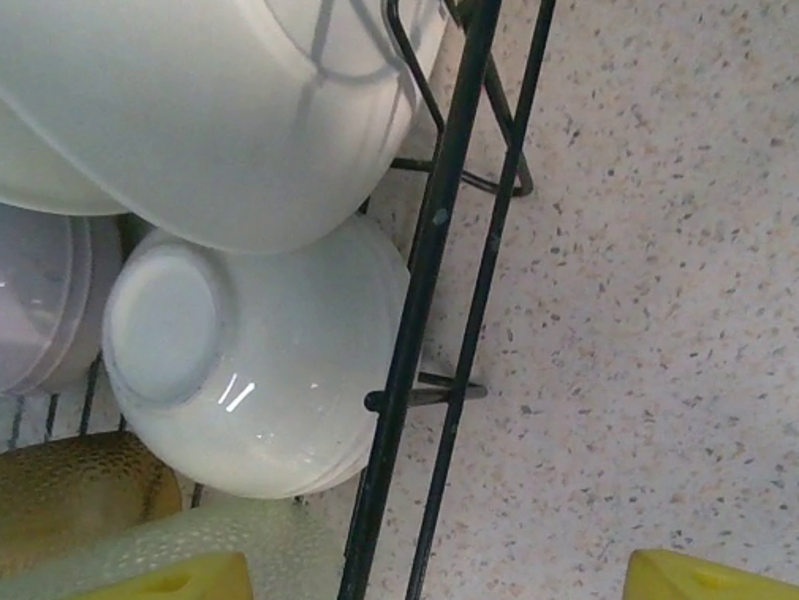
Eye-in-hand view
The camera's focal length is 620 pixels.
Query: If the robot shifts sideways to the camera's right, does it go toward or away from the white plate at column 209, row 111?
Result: away from
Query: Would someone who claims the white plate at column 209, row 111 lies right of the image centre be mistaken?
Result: yes
